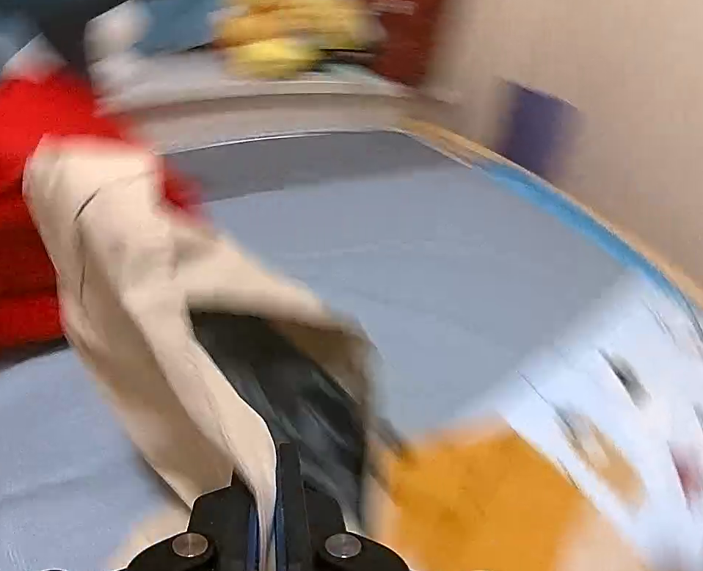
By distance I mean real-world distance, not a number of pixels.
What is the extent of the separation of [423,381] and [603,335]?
31.5 centimetres

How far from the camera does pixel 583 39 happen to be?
3.435ft

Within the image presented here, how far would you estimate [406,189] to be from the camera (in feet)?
2.684

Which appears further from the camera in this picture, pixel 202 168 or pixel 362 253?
pixel 202 168

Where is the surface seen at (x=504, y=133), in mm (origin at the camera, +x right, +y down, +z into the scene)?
(439, -427, 1177)

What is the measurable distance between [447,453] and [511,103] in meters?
1.072

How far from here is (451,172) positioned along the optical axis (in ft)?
3.152

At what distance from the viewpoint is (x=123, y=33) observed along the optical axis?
74.3 cm

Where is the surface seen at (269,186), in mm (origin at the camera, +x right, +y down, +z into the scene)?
(-131, -167, 733)

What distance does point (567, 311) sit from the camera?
58.5 centimetres

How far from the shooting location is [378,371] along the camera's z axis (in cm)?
42.4

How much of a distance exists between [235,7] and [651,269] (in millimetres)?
1124

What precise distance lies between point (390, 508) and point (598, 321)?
45.0 centimetres

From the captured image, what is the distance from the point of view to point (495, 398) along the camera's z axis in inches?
16.72

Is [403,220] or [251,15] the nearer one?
[403,220]

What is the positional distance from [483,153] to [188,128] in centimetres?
67.7

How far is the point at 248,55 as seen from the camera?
910 millimetres

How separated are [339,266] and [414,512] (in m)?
0.329

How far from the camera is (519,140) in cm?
115.7

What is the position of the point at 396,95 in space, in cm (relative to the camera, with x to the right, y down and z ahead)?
(13.9, -52.2, 117.4)

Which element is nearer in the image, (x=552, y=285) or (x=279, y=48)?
(x=552, y=285)

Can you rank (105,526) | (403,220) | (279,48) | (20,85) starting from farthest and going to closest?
(279,48), (403,220), (20,85), (105,526)

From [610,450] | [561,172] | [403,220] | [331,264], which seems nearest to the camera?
[610,450]
